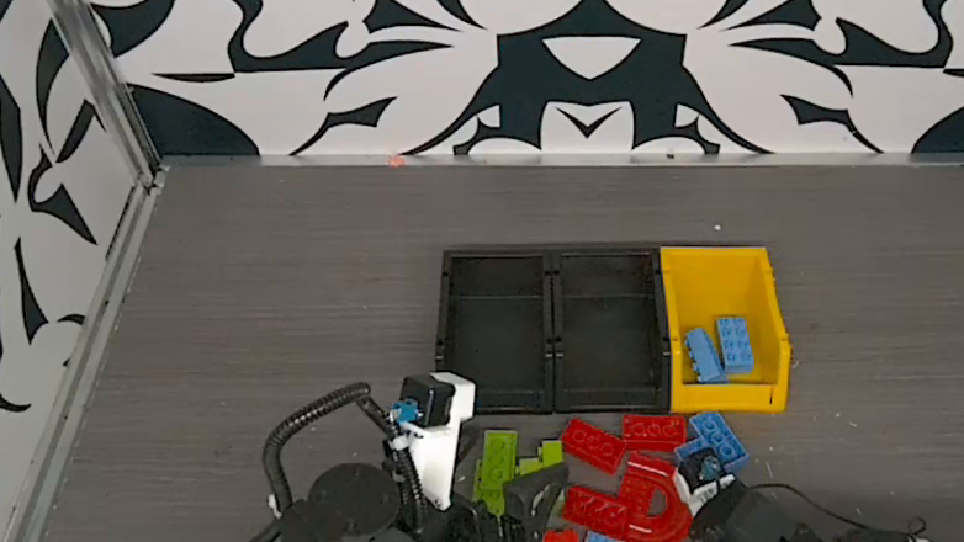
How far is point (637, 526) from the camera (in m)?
0.918
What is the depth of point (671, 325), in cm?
98.9
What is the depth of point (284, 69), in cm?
114.0
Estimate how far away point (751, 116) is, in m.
1.237
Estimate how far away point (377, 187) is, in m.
1.236
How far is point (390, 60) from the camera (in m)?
1.156
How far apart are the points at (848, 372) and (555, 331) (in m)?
0.333
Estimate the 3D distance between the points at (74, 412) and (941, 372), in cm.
97.0
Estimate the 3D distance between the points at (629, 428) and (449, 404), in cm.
35.9
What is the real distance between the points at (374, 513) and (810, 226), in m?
0.806
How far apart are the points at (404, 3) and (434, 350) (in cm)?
43.3
